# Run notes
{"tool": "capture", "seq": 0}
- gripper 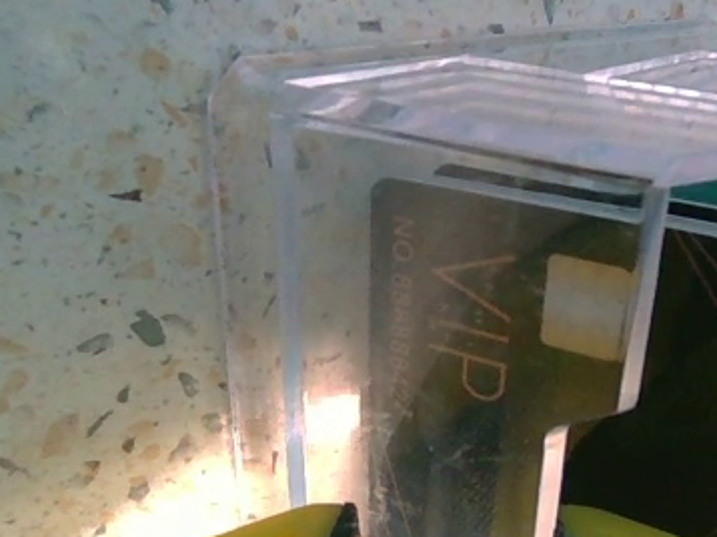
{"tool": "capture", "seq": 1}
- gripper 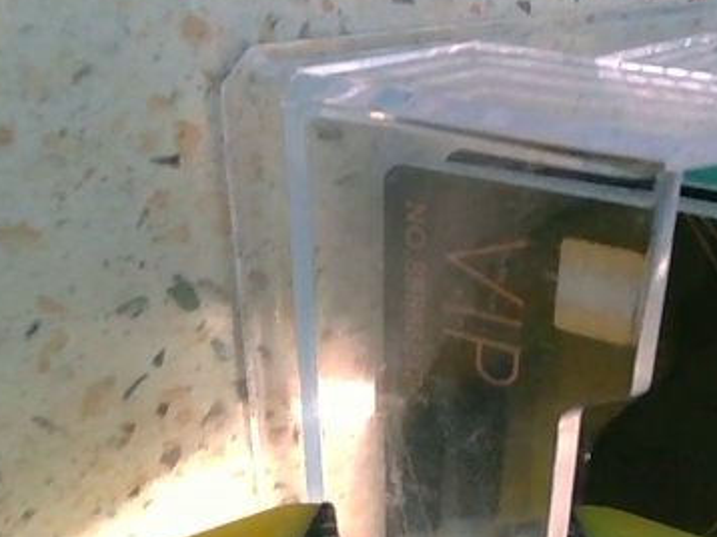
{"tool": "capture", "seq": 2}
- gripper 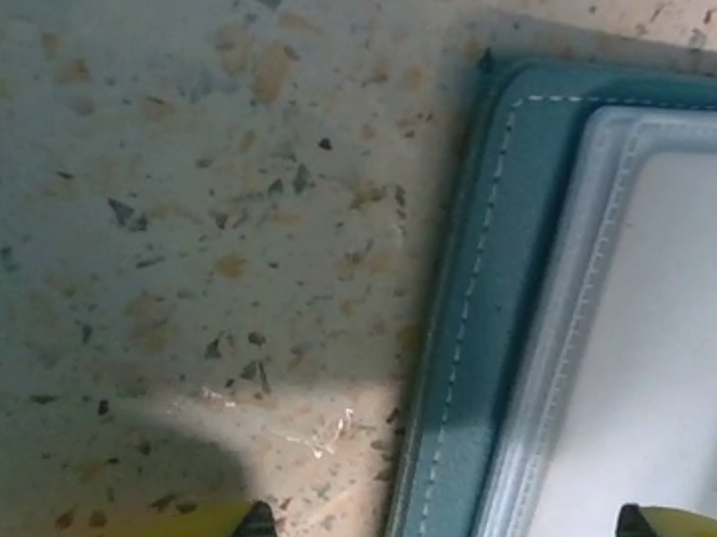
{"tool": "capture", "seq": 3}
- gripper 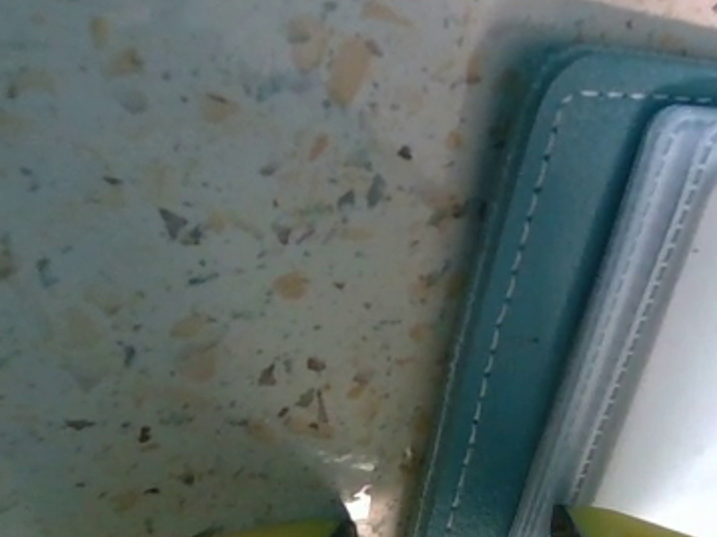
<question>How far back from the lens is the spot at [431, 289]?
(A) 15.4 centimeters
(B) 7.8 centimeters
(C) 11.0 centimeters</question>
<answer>B</answer>
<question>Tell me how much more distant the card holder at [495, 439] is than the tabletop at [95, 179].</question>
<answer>2.4 centimeters</answer>
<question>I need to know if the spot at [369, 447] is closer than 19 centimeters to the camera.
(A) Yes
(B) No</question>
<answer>A</answer>
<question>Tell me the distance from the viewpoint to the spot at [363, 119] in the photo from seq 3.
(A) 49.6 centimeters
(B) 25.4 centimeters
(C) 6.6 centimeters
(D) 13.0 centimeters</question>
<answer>C</answer>
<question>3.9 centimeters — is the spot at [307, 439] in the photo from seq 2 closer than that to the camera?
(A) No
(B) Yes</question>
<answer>A</answer>
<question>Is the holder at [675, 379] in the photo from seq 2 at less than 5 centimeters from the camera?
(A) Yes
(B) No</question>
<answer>B</answer>
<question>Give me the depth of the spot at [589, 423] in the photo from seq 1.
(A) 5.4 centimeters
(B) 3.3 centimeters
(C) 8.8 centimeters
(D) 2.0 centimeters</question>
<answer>C</answer>
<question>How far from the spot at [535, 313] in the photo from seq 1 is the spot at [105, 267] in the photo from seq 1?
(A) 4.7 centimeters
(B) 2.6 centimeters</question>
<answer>A</answer>
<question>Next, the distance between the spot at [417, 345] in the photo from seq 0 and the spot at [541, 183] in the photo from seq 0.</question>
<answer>2.7 centimeters</answer>
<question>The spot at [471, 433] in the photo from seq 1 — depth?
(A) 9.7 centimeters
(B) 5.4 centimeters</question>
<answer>A</answer>
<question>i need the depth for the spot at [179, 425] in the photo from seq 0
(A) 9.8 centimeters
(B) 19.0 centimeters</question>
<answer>A</answer>
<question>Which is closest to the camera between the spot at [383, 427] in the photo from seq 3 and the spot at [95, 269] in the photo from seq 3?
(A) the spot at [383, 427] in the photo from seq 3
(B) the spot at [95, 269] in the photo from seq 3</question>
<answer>B</answer>
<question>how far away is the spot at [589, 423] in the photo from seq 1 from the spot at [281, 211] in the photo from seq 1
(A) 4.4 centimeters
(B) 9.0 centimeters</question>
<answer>A</answer>
